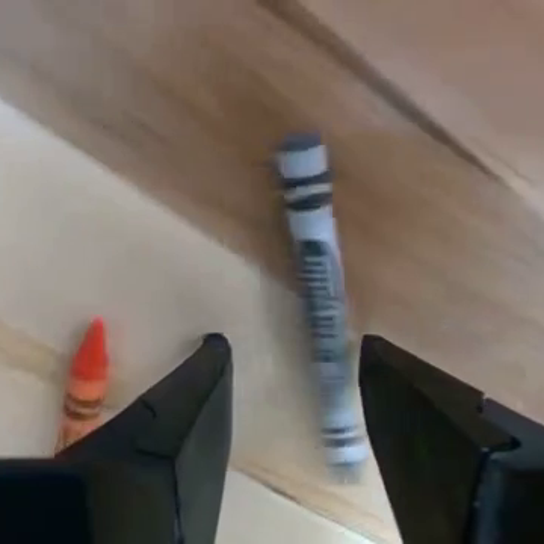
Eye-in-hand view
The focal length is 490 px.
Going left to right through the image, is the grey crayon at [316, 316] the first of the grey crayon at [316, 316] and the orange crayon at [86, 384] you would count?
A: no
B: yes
A: no

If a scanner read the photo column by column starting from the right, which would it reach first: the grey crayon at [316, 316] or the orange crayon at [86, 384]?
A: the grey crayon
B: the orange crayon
A: the grey crayon

